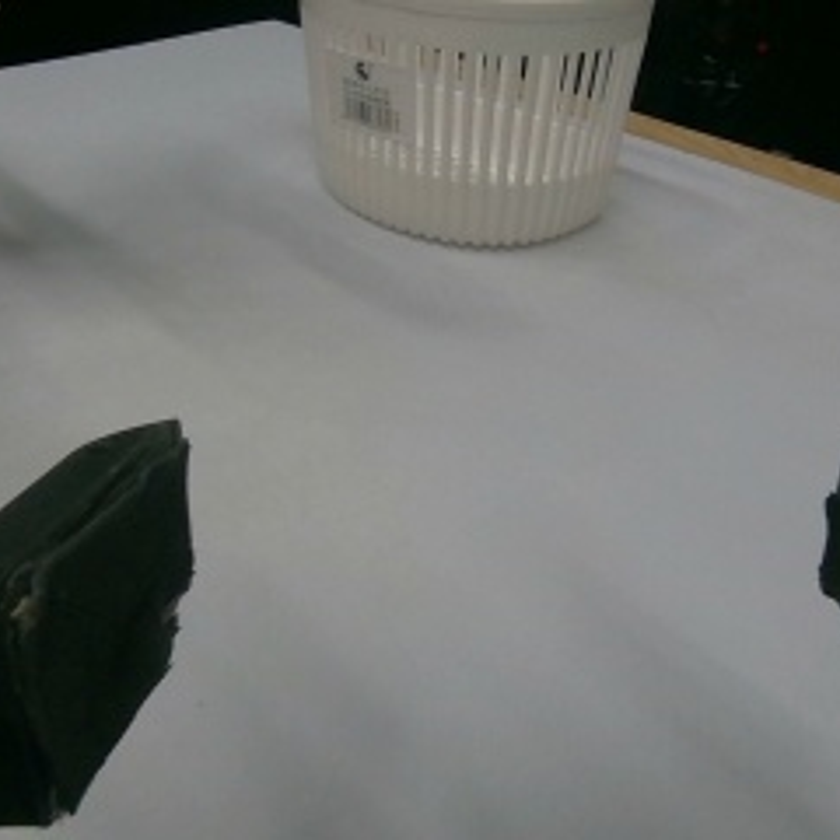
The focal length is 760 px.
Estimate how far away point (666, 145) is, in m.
0.453
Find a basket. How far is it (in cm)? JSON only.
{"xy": [477, 106], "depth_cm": 29.5}
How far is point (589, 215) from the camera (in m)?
0.350
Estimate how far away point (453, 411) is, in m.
0.250
